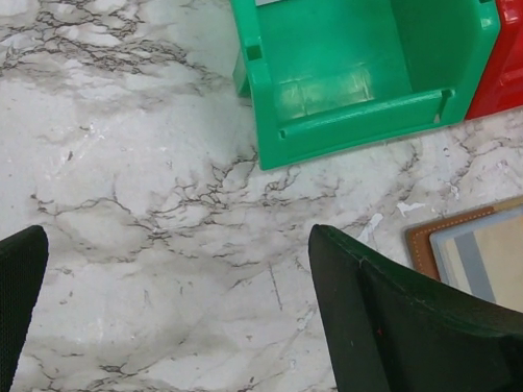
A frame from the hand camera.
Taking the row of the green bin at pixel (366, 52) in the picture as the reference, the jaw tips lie below it.
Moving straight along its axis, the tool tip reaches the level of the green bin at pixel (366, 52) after 16.2cm.
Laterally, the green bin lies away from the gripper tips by 11.4cm to the right.
